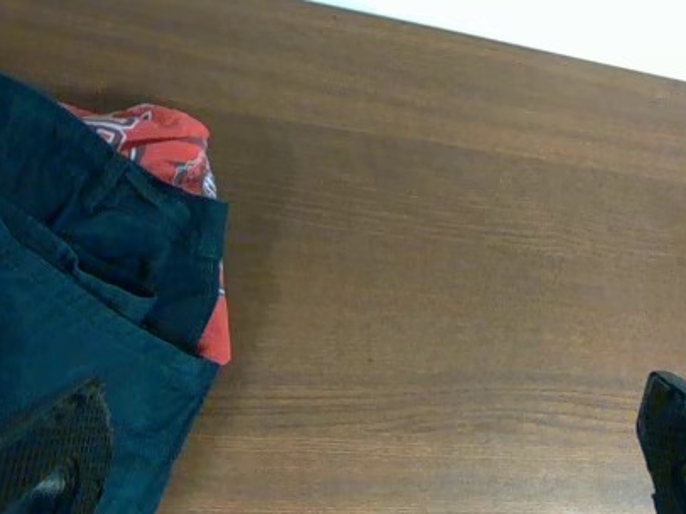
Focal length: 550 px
Measured left/right from the fingertips, the fabric located at (17,286) sits 203 millimetres to the left.
Ignoring sideways offset, the fabric located at (17,286) is ahead of the fingertips along the gripper's pointing direction by 185 millimetres.
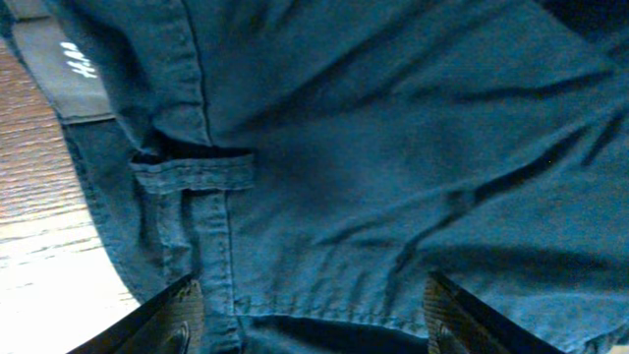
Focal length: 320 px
Measured left/right from the fingertips, the fabric located at (394,133) sits 34 millimetres to the right.
Ignoring sideways offset, the fabric located at (394,133) is ahead of the fingertips along the gripper's pointing direction by 60 millimetres.
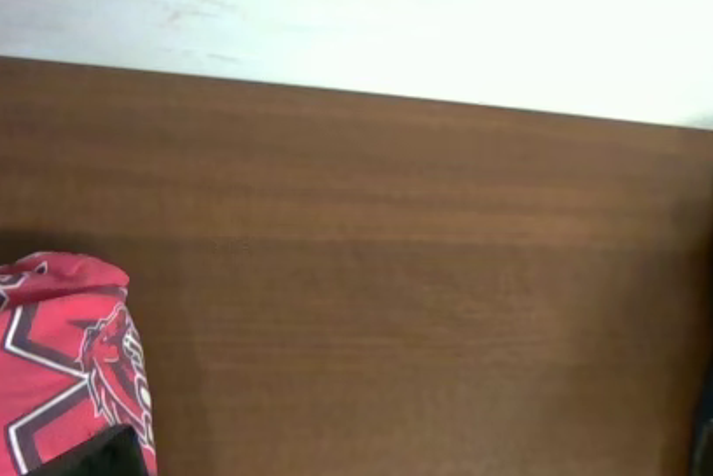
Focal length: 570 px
Measured left/right from the fingertips, the fabric located at (6,350) sits 226 millimetres to the left.
Ignoring sideways offset, the fabric located at (6,350) is ahead of the fingertips along the gripper's pointing direction by 178 millimetres.
